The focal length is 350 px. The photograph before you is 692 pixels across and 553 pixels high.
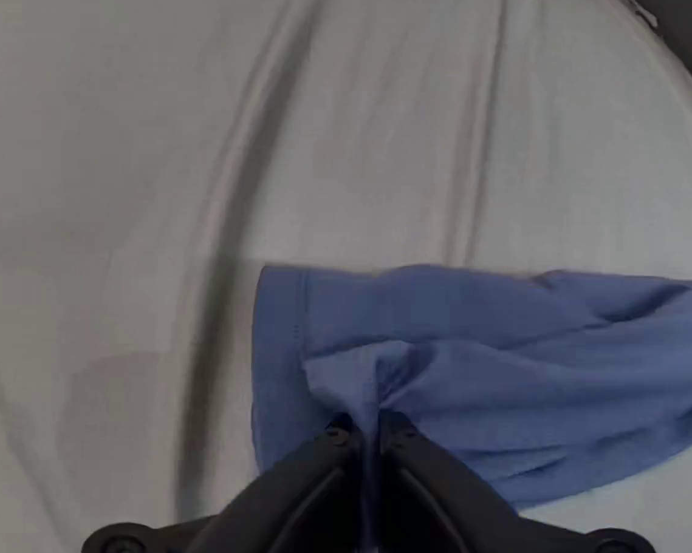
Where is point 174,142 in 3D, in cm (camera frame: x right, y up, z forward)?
(-9.0, 6.8, 15.8)

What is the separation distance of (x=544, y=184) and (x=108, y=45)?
31.9 cm

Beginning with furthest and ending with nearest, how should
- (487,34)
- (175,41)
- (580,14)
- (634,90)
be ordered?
(580,14) > (634,90) > (487,34) > (175,41)

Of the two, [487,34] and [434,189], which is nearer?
[434,189]

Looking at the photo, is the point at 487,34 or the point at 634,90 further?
the point at 634,90

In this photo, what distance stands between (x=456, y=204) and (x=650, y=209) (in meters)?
0.219

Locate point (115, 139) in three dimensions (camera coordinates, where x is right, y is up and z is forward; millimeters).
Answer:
(-126, 72, 151)

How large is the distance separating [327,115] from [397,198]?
6.3cm

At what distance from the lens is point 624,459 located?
0.538 feet

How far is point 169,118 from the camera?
161 mm

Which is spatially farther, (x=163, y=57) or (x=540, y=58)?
(x=540, y=58)

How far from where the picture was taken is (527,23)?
287 millimetres

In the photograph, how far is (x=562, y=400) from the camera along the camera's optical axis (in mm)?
153

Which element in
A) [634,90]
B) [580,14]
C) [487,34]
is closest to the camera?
[487,34]

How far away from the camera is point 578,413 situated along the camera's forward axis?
154 millimetres

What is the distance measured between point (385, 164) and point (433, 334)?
90 mm

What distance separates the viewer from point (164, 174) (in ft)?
0.503

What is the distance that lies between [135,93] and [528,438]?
294 mm

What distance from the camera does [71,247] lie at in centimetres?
13.5

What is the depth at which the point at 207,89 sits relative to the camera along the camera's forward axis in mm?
170

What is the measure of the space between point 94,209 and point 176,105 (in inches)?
2.85

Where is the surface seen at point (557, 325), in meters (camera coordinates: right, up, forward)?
(0.114, -0.028, 0.163)

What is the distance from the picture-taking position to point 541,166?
7.92 inches
